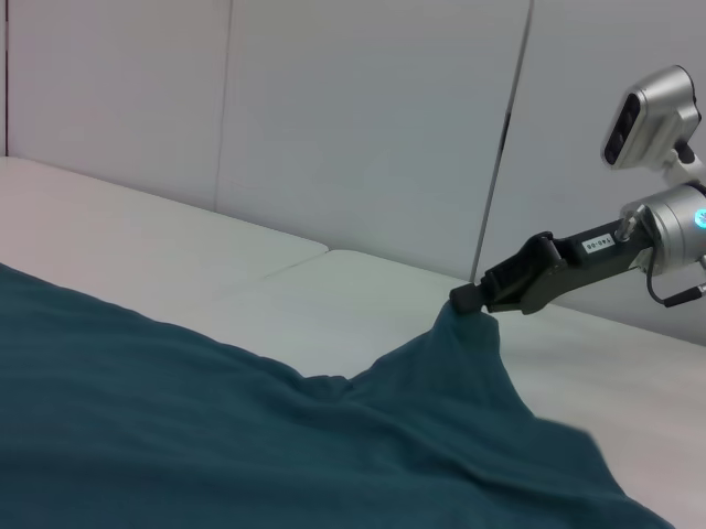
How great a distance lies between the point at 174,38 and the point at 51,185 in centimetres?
26.9

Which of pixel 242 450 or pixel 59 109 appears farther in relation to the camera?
pixel 59 109

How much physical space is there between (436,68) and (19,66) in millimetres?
658

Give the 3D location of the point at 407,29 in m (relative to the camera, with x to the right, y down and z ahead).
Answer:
(0.073, -0.283, 0.796)

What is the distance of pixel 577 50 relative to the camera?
72.7 cm

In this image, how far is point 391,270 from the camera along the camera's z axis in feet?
2.690

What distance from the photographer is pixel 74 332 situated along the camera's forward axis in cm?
52.2

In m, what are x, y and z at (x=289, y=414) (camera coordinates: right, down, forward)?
(-0.037, 0.096, 0.441)

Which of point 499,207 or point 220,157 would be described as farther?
point 220,157

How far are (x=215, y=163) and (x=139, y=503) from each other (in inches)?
26.06

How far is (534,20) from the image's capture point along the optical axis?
737mm

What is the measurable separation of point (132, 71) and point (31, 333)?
0.568m

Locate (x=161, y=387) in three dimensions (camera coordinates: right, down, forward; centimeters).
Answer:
(-12.6, 8.1, 46.2)

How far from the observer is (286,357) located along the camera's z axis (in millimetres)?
543

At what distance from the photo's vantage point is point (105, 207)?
0.891 metres

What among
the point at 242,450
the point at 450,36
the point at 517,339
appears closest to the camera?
the point at 242,450

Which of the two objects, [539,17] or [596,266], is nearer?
[596,266]

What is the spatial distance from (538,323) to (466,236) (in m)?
0.155

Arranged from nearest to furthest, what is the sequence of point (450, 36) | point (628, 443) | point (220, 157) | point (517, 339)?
point (628, 443), point (517, 339), point (450, 36), point (220, 157)

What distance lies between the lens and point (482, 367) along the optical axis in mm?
514

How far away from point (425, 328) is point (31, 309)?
347 mm

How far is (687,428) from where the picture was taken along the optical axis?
53.3 cm

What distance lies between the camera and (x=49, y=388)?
43.9 cm
